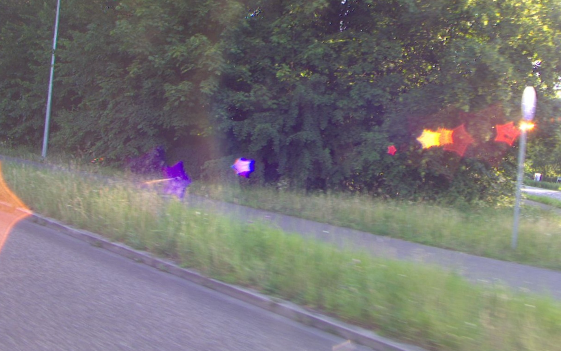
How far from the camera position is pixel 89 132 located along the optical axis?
59.7ft

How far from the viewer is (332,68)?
14595 millimetres

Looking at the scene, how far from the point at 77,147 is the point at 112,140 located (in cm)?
251

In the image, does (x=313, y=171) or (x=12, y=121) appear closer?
(x=313, y=171)

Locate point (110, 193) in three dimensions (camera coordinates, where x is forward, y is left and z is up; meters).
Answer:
(7.96, 2.82, -0.28)

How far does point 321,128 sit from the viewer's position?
14.3 m

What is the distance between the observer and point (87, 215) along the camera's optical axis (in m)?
7.64

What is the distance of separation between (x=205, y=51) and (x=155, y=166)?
4949mm

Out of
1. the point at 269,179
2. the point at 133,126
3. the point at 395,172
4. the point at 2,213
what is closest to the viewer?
the point at 2,213

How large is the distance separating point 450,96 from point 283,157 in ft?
17.4

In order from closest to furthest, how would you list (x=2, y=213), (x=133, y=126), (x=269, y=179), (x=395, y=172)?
1. (x=2, y=213)
2. (x=395, y=172)
3. (x=269, y=179)
4. (x=133, y=126)

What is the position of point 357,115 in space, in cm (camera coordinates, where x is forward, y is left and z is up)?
(1434, -246, 182)

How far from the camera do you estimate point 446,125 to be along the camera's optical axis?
1322 cm

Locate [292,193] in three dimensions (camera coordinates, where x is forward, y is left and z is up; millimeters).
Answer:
(13303, -390, -498)

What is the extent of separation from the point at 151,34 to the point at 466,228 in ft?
36.5

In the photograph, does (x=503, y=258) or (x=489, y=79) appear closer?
(x=503, y=258)

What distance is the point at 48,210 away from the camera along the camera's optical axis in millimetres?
8040

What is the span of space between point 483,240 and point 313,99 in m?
6.75

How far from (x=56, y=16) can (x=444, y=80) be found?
1714 centimetres

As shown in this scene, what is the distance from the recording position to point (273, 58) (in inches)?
601

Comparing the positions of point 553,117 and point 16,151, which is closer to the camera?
point 553,117

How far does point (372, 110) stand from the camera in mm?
14957

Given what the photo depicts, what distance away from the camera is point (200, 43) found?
1354 cm
